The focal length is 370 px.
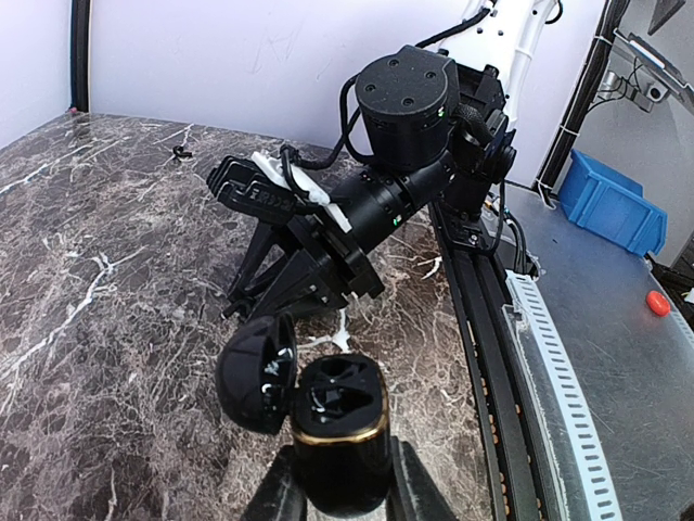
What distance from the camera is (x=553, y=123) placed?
2.050ft

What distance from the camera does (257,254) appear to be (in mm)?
278

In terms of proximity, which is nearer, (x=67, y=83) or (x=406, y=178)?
(x=406, y=178)

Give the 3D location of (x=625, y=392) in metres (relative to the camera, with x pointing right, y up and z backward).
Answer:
(0.305, -0.138, -0.296)

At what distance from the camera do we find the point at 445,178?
279mm

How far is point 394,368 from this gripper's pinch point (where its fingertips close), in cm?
19.6

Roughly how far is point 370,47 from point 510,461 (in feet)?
2.06

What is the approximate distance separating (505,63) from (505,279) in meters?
0.25

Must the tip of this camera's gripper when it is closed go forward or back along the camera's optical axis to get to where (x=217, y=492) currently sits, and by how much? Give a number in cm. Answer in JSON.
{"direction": "forward", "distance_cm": 8.7}

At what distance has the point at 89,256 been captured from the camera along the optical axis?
299mm

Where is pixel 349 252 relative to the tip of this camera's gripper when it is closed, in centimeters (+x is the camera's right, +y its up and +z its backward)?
(0.5, 6.1, -15.2)

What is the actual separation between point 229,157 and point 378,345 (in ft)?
0.61

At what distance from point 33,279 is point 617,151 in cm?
116.7

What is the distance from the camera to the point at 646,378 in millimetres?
319

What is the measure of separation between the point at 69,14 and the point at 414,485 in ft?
2.93

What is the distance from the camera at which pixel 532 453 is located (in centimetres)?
23.8

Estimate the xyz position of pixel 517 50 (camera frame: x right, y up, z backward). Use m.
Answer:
(0.200, 0.235, -0.334)

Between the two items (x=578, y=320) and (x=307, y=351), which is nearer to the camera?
(x=307, y=351)

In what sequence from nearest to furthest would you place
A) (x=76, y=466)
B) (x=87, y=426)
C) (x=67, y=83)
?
(x=76, y=466) < (x=87, y=426) < (x=67, y=83)

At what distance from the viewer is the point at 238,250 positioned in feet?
1.17

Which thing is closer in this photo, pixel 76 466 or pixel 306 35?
pixel 76 466

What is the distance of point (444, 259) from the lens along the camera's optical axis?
0.42 meters

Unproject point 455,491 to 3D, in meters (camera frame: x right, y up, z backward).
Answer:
(0.078, -0.152, -0.207)

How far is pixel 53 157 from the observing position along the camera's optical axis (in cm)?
42.5

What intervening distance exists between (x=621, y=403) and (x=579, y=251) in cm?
31.9

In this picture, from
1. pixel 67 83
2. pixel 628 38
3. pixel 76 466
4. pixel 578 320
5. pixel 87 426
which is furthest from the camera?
pixel 67 83

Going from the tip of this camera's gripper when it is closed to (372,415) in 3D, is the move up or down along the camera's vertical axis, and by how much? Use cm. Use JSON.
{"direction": "up", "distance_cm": 2.3}
